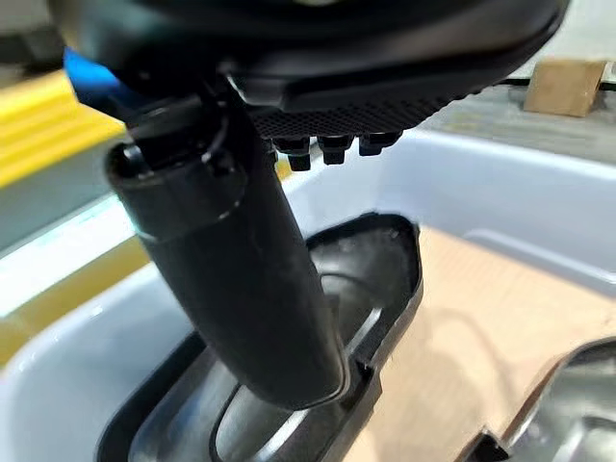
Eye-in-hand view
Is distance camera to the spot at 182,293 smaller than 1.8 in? no
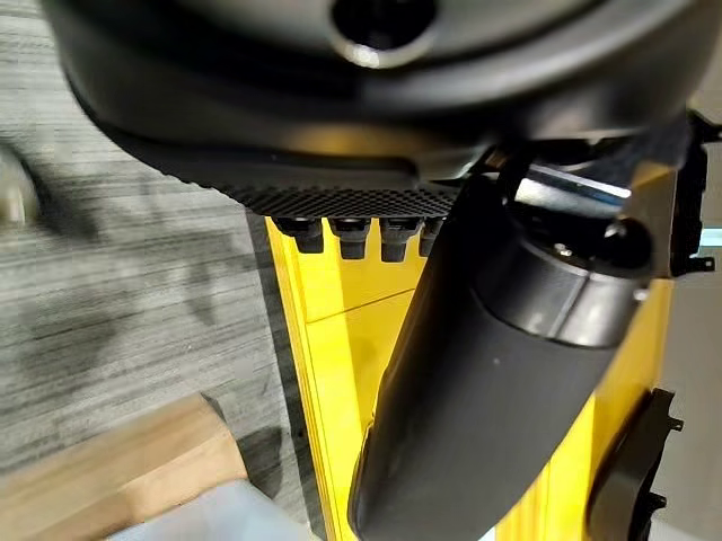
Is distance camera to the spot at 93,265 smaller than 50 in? yes
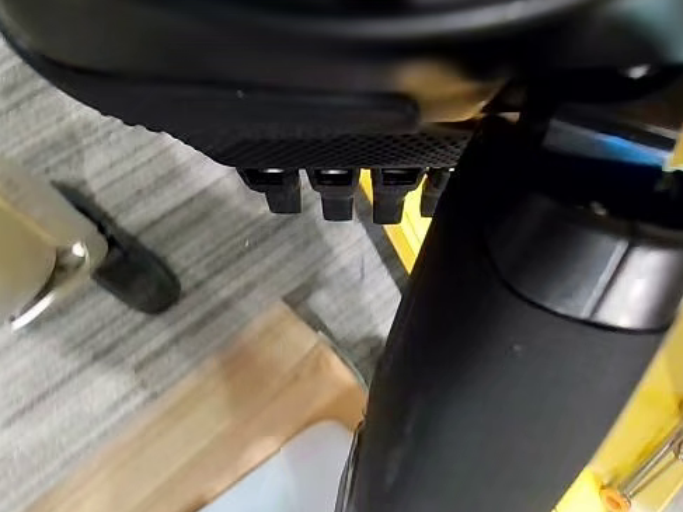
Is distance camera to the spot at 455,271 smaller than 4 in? yes
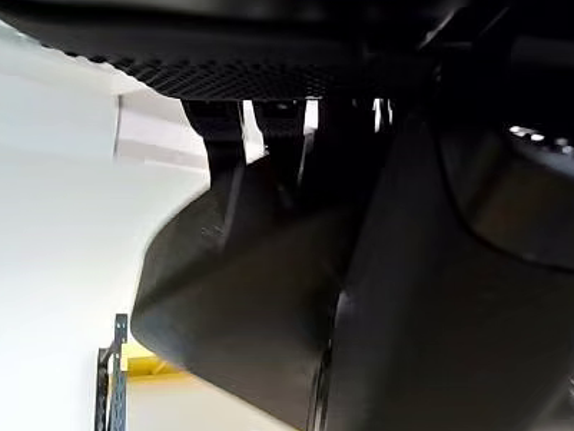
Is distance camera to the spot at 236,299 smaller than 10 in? yes
